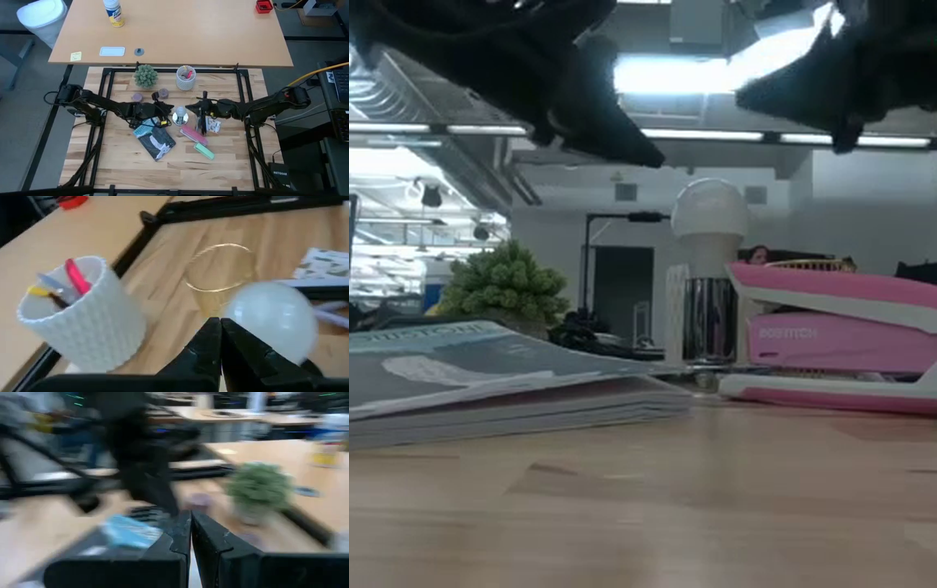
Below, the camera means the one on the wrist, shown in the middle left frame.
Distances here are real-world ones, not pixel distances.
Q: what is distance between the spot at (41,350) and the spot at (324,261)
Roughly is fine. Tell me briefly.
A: 19 in
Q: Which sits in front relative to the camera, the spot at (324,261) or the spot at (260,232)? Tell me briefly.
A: The nearer one is the spot at (324,261).
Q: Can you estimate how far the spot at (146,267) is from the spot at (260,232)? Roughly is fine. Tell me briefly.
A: Looks like 9 in.
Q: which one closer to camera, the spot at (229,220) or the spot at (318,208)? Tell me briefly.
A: The spot at (318,208), by the look of it.
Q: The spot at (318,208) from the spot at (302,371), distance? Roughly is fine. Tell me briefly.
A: They're about 19 in apart.
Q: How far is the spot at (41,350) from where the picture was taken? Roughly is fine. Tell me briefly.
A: Depth: 17 in.
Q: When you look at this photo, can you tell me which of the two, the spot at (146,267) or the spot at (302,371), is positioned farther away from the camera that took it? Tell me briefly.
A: Farther: the spot at (146,267)
